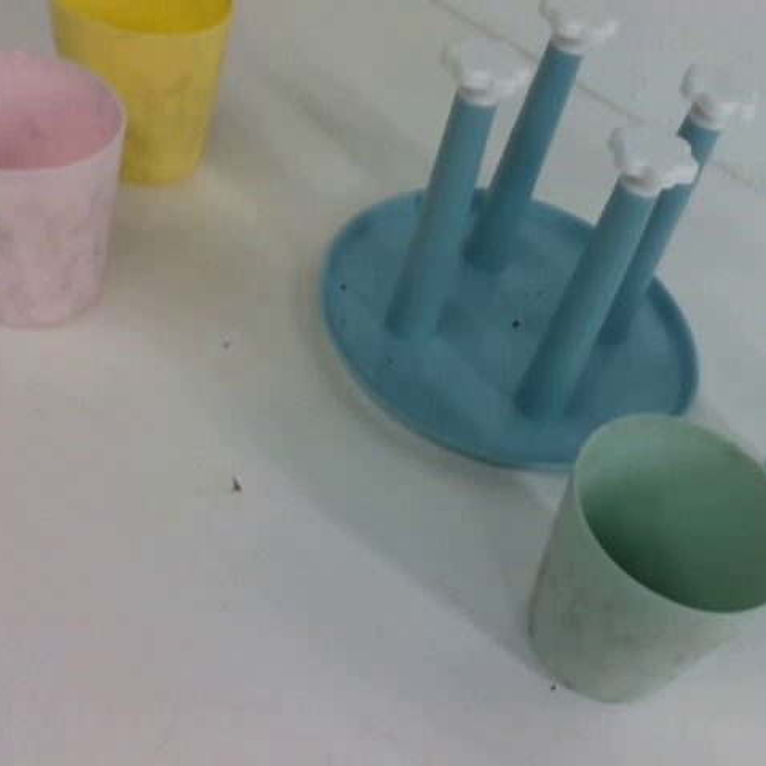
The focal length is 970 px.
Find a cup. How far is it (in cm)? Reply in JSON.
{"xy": [667, 559], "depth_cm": 36.2}
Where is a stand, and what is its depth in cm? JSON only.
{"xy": [516, 327], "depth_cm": 47.5}
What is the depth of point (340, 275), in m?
0.460
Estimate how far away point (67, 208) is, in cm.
34.2
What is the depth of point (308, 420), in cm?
39.9
